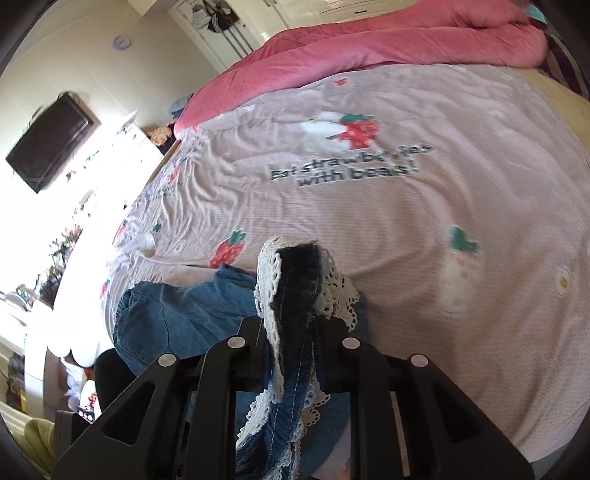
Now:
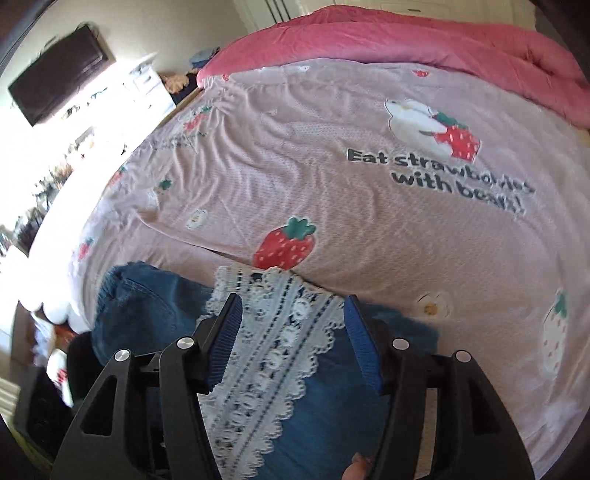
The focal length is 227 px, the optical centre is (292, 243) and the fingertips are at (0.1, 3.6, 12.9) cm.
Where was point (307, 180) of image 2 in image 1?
[242, 202]
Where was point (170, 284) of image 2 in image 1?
[160, 289]
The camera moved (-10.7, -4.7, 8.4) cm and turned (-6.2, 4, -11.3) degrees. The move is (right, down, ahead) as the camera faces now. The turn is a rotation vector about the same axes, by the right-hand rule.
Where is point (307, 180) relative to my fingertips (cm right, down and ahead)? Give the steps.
Same point in image 1: (242, 202)
Lens distortion: small
With the camera's turn undone = (242, 202) rotated by (6.2, -4, 11.3) degrees = (235, 164)
Shift in x = 235 - 307 = -72 px
Pixels from centre = 235 - 292 = -57 px
Depth = (focal length * move right - pixels from centre * move ahead) / shift = (227 * (-10.7) - (-57) * 8.4) / (-72) = (-2428.9 - (-478.8)) / (-72) = -1950.1 / (-72) = 27.1 cm
Right of the camera: about 1.8 cm
Down from the camera: about -7.8 cm
Offset = (right, down, depth) - fingertips = (1.8, -7.8, 27.1) - (0.1, 3.6, 12.9) = (1.7, -11.4, 14.2) cm
Is that point where the fingertips would close? no
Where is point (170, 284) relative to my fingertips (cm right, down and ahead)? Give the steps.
Same point in image 1: (160, 289)
Lens distortion: significant, but it mostly cancels in the depth
With the camera's turn undone = (160, 289) rotated by (6.2, -4, 11.3) degrees = (135, 236)
Shift in y = 236 - 284 = -48 px
Pixels from centre = 236 - 243 = -7 px
Depth = (focal length * move down - pixels from centre * move ahead) / shift = (227 * (-4.7) - (-7) * 8.4) / (-48) = (-1066.9 - (-58.8)) / (-48) = -1008.1 / (-48) = 21.0 cm
Right of the camera: about -12.8 cm
Down from the camera: about 4.3 cm
Offset = (right, down, depth) - fingertips = (-12.8, 4.3, 21.0) - (0.1, 3.6, 12.9) = (-12.9, 0.7, 8.1) cm
Is that point where the fingertips would close? no
